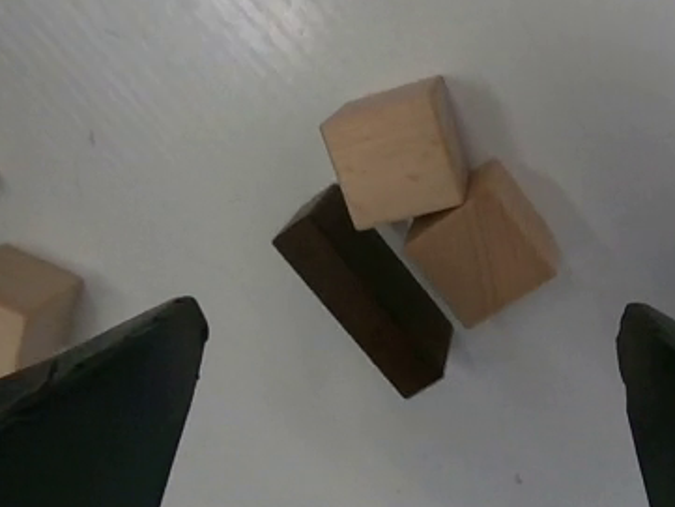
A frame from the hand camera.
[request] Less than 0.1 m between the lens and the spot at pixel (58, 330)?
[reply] no
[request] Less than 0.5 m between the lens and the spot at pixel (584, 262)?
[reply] yes
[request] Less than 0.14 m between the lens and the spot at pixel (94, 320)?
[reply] no
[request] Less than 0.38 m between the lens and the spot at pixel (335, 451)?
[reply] yes
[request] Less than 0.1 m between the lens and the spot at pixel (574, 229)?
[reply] no
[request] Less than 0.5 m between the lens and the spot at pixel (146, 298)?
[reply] yes
